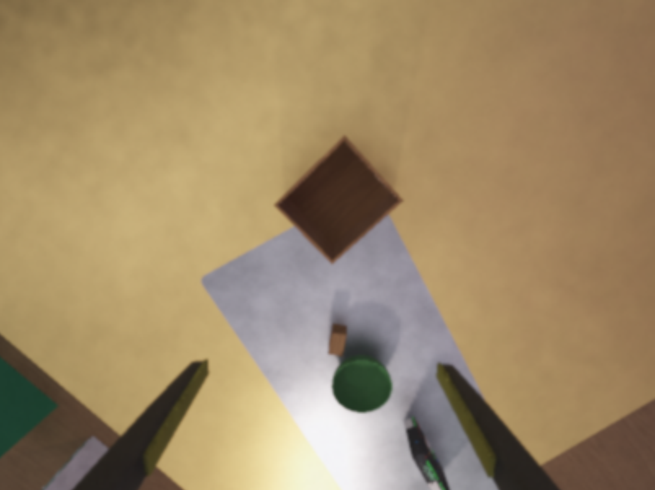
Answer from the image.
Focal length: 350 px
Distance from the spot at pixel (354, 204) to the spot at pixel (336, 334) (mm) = 184 mm
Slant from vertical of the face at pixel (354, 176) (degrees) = 90°
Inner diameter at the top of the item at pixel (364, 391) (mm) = 85 mm
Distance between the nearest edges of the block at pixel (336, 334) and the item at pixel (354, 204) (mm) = 116 mm
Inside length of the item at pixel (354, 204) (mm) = 103 mm
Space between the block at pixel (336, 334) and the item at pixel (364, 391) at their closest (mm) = 7 mm
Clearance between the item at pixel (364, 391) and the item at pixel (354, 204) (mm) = 158 mm
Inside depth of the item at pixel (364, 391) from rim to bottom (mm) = 35 mm
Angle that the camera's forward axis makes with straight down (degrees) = 15°
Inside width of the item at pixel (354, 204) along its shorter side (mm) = 90 mm
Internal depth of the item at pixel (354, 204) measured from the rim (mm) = 76 mm
